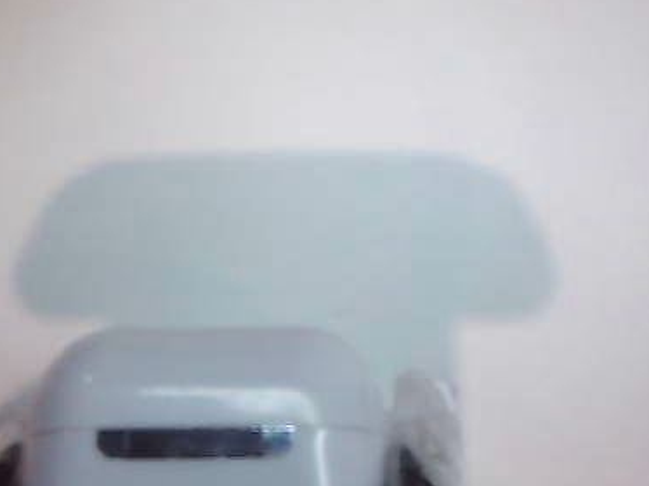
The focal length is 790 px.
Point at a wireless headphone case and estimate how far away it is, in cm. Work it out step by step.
Pixel: (209, 455)
Endpoints: (25, 450), (384, 450)
Apparent span = 384 - 25 = 359 px
True span ~ 4.3 cm
Distance from the camera = focal length * true span / apparent span = 790 * 4.3 / 359 = 9.5 cm
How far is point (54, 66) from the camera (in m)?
0.149
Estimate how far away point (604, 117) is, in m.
0.134
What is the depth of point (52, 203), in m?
0.138
